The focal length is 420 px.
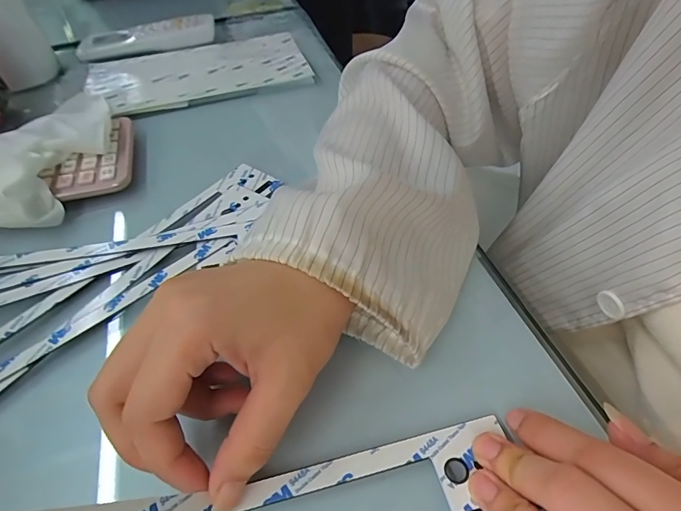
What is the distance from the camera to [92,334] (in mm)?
246

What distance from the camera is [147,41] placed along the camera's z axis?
1.630ft

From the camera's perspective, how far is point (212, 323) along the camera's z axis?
16.0cm

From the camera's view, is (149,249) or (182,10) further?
(182,10)

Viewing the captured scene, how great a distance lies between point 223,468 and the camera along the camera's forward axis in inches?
6.73

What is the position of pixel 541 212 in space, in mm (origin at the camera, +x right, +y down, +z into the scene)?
(138, -30, 289)

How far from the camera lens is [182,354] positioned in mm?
158

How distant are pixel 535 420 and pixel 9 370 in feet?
0.872

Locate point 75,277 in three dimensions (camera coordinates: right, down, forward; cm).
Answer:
(-17.0, 1.4, 27.1)

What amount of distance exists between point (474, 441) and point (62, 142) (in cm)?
36.4

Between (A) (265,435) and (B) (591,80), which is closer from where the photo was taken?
(A) (265,435)

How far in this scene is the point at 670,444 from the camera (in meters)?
0.222

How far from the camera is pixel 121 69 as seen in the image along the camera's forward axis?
1.610 ft

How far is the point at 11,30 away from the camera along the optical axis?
45.6 centimetres

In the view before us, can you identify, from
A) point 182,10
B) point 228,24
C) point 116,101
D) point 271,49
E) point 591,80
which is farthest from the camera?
point 182,10

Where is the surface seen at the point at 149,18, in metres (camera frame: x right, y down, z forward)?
(-0.373, -0.462, 0.822)

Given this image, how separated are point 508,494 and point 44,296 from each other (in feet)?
0.906

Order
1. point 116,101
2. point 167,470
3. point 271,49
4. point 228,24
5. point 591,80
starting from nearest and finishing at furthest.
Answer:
point 167,470
point 591,80
point 116,101
point 271,49
point 228,24

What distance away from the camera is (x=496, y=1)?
252mm

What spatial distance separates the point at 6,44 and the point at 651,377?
65.2 centimetres

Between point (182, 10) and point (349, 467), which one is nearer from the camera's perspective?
point (349, 467)

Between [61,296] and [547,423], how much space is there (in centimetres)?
27.7

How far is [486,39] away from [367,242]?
16.6cm
